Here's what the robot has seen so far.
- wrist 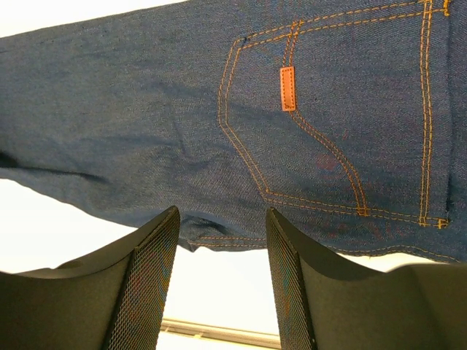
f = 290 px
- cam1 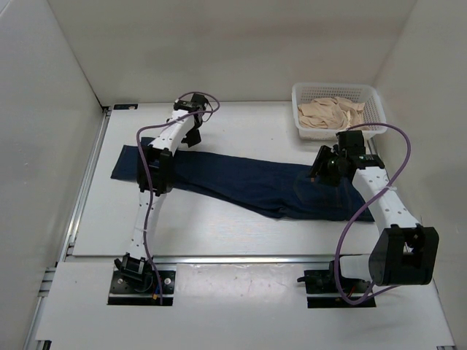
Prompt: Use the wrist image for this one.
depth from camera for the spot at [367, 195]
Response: Around 8.0 inches.

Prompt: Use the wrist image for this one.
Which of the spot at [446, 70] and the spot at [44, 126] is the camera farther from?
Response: The spot at [44, 126].

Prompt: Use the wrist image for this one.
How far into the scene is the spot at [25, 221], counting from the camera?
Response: Around 17.4 inches.

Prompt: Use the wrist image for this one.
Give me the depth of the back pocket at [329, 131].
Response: Around 7.5 inches.

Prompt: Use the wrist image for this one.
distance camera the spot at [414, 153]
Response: Around 6.8 inches.

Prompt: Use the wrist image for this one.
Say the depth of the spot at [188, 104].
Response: Around 9.7 inches.

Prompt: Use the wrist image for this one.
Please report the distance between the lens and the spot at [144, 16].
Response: Around 9.4 inches.

